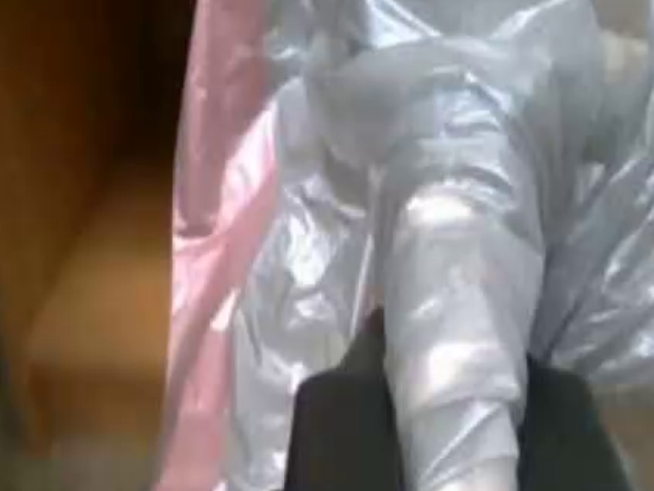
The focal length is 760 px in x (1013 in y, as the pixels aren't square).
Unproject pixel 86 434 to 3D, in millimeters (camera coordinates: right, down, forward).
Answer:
(-158, 94, 503)

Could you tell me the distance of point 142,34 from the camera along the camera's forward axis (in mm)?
648

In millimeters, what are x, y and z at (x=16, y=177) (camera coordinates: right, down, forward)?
(-177, -28, 448)

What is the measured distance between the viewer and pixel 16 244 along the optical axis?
0.453 metres

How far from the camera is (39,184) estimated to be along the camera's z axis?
0.477 meters

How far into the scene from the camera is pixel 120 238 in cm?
54.4

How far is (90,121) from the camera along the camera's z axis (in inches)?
21.58

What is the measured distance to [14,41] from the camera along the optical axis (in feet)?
1.429

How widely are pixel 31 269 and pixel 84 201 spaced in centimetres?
8.0

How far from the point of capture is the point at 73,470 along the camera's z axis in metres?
0.498

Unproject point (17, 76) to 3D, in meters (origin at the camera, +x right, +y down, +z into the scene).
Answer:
(-0.173, -0.070, 0.444)

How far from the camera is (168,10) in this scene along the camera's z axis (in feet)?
2.235

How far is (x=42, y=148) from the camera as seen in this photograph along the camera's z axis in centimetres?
47.8
